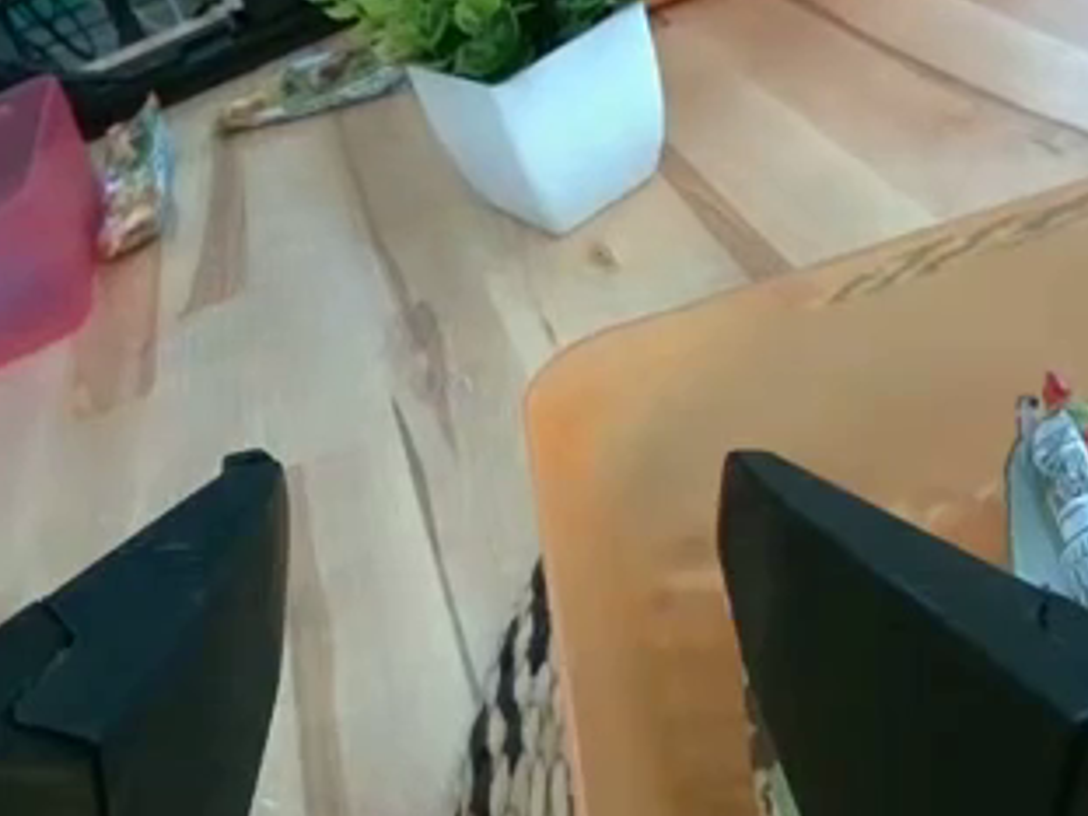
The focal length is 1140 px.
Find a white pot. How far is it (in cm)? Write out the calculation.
Pixel: (554, 134)
Edges: (452, 160), (664, 100)
Span in the image = √((664 − 452)² + (160 − 100)²) = 220 px
Actual span ≈ 8.0 cm
Distance from the camera = focal length × actual span / span in the image = 1140 × 8.0 / 220 = 41.5 cm
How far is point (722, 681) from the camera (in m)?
0.237
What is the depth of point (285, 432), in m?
0.380
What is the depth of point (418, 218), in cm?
46.9
